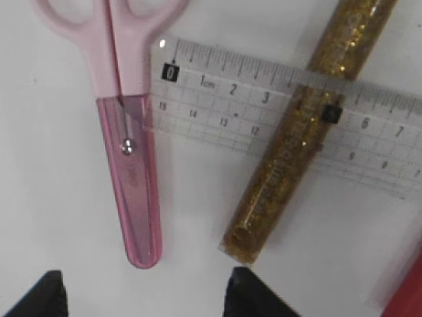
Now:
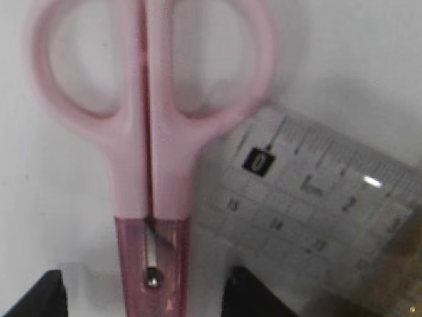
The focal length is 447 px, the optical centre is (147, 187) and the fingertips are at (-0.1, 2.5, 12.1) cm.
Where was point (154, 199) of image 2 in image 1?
[121, 80]
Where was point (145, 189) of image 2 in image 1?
[114, 72]
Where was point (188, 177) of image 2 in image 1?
[142, 59]
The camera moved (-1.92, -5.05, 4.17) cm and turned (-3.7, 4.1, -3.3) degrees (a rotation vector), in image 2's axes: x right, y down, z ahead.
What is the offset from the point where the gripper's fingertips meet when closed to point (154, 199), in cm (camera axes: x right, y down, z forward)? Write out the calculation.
In image 1: (121, 80)
Lens distortion: small
Without the rotation = (121, 80) rotated by (3.7, -4.1, 3.3) degrees = (95, 46)
Shift in y = 46 - 199 = -153 px
Pixels from centre = 46 - 187 = -141 px
Depth = (focal length * move down - pixels from centre * move ahead) / shift = (447 * (-5.05) - (-141) * 4.17) / (-153) = (-2257.35 - (-587.97)) / (-153) = -1669.38 / (-153) = 10.9 cm
Right of the camera = (x - centre x) * depth / focal length = (154 - 147) * 10.9 / 447 = 0.2 cm
Down from the camera = (y - centre y) * depth / focal length = (199 - 187) * 10.9 / 447 = 0.3 cm
From the fingertips = (right, down, depth) - fingertips = (0.2, 0.3, 10.9) - (-0.1, 2.5, 12.1) = (0.3, -2.2, -1.2) cm
Between the fingers? no
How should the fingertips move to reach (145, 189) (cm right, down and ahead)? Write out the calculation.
In image 1: (114, 72)
Lens distortion: small
Without the rotation = (114, 72) rotated by (3.7, -4.1, 3.3) degrees = (88, 37)
Shift in y = 37 - 189 = -152 px
Pixels from centre = 37 - 187 = -150 px
Depth = (focal length * move down - pixels from centre * move ahead) / shift = (447 * (-5.05) - (-150) * 4.17) / (-152) = (-2257.35 - (-625.5)) / (-152) = -1631.85 / (-152) = 10.7 cm
Right of the camera = (x - centre x) * depth / focal length = (145 - 147) * 10.7 / 447 = 0.0 cm
Down from the camera = (y - centre y) * depth / focal length = (189 - 187) * 10.7 / 447 = 0.0 cm
From the fingertips = (right, down, depth) - fingertips = (0.0, 0.0, 10.7) - (-0.1, 2.5, 12.1) = (0.1, -2.5, -1.4) cm
Between the fingers? no
